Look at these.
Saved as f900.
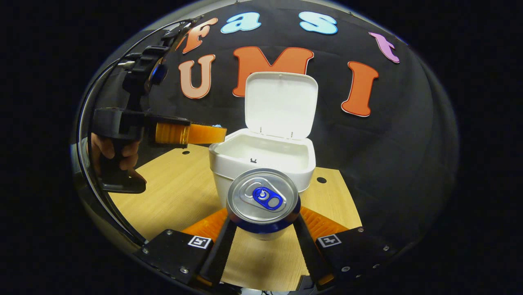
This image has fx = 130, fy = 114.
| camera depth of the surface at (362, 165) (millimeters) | 576 |
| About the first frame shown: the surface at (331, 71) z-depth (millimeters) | 383 |
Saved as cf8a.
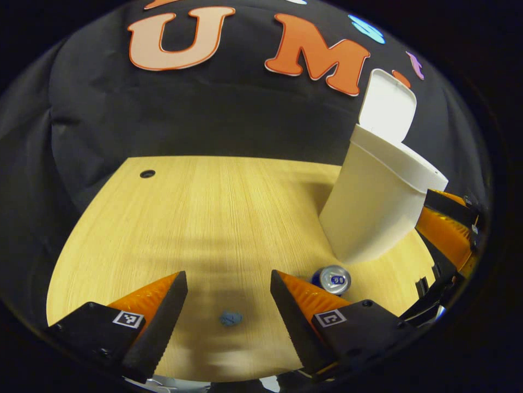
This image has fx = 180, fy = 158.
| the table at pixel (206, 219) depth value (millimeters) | 292 |
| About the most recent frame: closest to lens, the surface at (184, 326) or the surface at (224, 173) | surface at (184, 326) |
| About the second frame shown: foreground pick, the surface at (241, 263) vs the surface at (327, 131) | surface at (241, 263) |
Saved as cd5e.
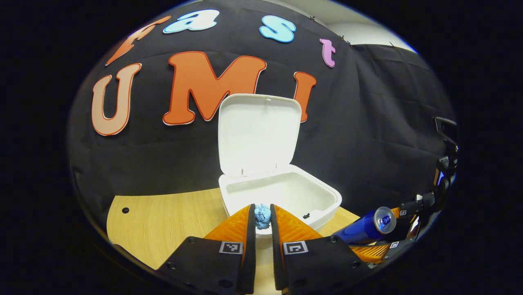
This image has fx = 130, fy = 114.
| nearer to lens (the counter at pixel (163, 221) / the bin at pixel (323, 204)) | bin |
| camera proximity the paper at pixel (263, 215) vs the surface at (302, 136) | paper at pixel (263, 215) |
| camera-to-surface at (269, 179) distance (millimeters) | 314 |
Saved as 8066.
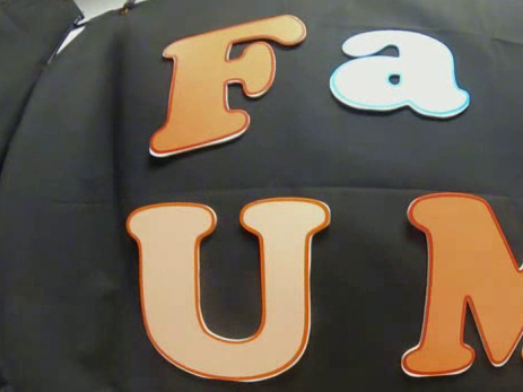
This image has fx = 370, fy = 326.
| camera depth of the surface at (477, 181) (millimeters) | 453 |
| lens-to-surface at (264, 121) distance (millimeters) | 545 |
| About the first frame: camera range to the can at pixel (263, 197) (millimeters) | 102 |
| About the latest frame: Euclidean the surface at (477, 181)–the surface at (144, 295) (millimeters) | 521 |
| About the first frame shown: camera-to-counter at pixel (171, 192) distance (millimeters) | 423 |
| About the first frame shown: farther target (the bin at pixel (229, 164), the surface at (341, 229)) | bin at pixel (229, 164) |
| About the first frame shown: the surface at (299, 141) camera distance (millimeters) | 339 |
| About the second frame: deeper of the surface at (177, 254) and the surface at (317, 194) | surface at (317, 194) |
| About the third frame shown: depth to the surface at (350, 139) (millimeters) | 776 |
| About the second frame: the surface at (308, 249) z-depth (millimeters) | 290 |
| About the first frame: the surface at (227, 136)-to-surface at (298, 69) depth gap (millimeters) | 104 |
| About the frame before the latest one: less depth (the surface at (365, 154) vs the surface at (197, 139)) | surface at (197, 139) |
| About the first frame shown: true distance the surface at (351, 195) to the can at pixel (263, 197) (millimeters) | 836 |
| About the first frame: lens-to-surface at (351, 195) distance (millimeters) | 648 |
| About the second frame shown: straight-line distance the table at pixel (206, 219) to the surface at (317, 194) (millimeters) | 301 |
